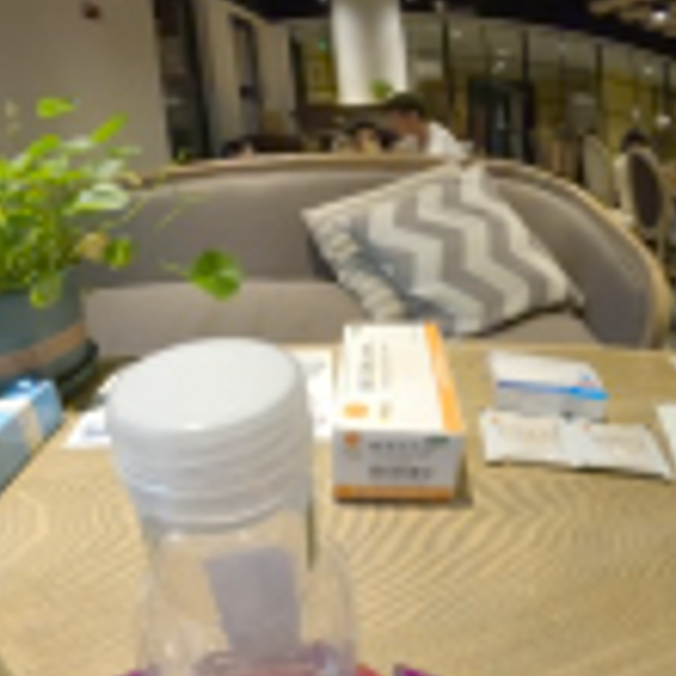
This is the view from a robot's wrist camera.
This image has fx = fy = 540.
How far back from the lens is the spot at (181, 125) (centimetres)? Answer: Close to 387.3 cm.
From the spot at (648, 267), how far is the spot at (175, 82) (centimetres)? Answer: About 381.0 cm, straight-line.
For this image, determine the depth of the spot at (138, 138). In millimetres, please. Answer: About 2793 mm from the camera.
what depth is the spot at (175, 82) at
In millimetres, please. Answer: Roughly 3730 mm from the viewpoint.
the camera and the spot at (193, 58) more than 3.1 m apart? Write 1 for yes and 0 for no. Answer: 1
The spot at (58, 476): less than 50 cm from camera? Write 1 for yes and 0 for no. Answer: 1
